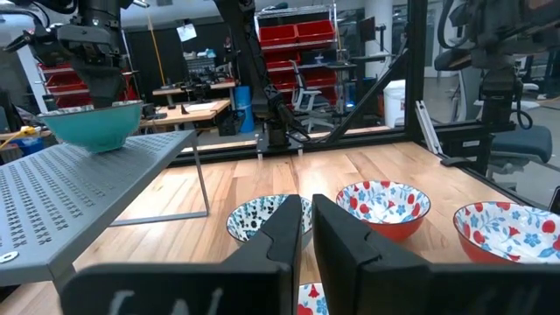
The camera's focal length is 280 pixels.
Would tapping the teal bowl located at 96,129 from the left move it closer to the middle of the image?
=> Yes
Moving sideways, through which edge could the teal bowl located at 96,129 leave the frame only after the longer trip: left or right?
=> Right
